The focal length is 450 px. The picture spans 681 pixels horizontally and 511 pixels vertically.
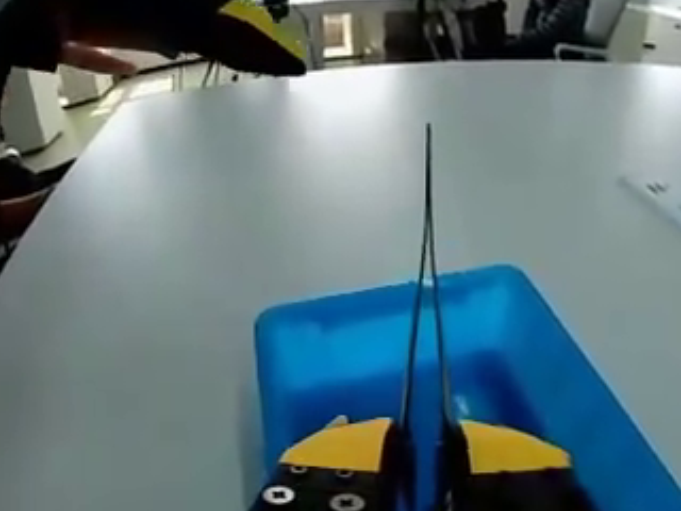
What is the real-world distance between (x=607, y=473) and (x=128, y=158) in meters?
0.519

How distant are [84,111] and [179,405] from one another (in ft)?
13.217

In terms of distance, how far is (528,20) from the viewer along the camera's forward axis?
195.1cm

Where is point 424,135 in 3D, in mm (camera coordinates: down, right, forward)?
(-126, 86, 454)

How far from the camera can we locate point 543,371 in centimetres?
17.4

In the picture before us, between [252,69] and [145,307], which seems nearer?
[252,69]

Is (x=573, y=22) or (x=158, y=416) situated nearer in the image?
(x=158, y=416)

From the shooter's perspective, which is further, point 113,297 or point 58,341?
point 113,297

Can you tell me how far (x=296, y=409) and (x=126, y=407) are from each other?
0.096m

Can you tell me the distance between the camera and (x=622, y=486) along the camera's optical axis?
12.2 centimetres

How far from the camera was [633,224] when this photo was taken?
296mm

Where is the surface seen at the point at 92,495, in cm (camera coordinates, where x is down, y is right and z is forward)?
(11.4, -12.4, 17.0)

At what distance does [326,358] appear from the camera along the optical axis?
7.91 inches

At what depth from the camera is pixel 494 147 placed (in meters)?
0.418

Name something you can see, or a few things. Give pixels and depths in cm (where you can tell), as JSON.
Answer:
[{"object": "metal tweezers", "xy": [426, 254]}, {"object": "blue container", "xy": [322, 350], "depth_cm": 19.8}]

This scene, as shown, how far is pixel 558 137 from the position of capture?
0.434 metres

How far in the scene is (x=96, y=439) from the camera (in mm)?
195

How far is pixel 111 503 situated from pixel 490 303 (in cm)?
20.6
